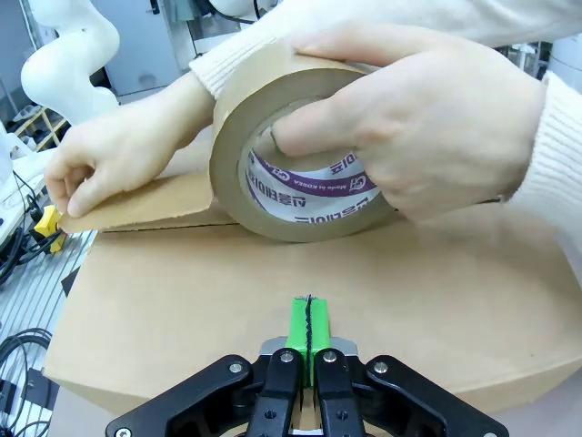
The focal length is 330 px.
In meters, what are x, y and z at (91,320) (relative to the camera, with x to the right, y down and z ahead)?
(-0.130, 0.061, 0.180)

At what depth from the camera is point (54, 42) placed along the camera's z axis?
410 millimetres

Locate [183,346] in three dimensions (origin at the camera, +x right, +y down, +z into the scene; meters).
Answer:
(-0.056, 0.061, 0.155)

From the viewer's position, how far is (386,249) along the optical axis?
0.189 m

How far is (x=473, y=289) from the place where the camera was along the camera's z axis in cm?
16.2

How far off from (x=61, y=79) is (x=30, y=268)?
43.3 cm

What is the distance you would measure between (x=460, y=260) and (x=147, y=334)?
0.184m

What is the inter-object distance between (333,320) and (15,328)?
2.205ft

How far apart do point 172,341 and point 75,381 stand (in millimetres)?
73

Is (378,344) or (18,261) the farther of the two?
(18,261)

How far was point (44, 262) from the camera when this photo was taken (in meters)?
0.592

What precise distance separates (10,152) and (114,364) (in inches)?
40.00

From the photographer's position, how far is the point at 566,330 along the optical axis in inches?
5.16

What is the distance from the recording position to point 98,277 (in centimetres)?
20.5

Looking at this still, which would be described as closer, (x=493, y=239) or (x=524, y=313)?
(x=524, y=313)

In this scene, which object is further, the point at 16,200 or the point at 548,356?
the point at 16,200

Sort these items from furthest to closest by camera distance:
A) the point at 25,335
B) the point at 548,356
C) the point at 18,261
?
the point at 18,261 → the point at 25,335 → the point at 548,356

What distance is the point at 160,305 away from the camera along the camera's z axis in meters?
0.179

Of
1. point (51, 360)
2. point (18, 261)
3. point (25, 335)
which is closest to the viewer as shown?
point (51, 360)

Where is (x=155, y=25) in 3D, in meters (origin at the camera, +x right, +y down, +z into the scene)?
(-1.494, -2.177, 2.918)

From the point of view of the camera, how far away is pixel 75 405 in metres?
0.235

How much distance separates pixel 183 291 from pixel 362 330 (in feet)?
0.346

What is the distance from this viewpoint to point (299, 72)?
13.7 cm
